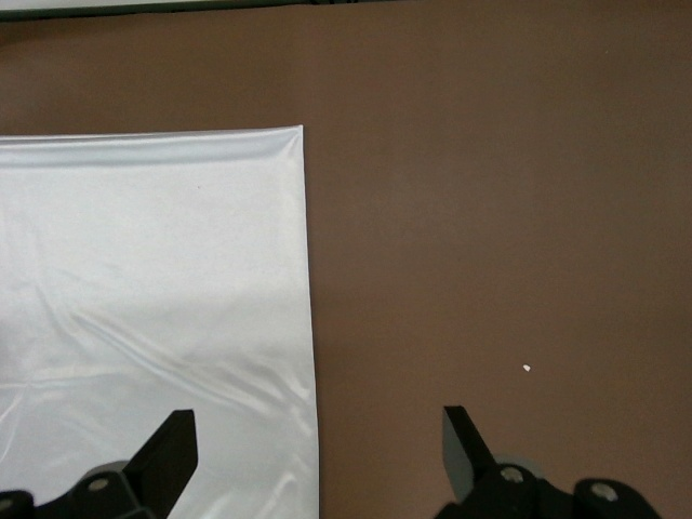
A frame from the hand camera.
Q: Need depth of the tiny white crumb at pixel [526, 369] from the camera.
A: 24.4 inches
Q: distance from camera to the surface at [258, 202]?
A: 23.9 inches
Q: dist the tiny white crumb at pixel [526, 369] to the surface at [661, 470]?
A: 9.5 inches
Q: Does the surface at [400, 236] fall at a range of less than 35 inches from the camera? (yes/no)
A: yes
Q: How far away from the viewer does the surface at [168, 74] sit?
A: 23.8 inches
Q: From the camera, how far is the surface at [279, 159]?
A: 23.7 inches
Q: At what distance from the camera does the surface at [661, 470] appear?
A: 23.9 inches
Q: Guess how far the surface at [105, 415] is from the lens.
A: 23.9 inches
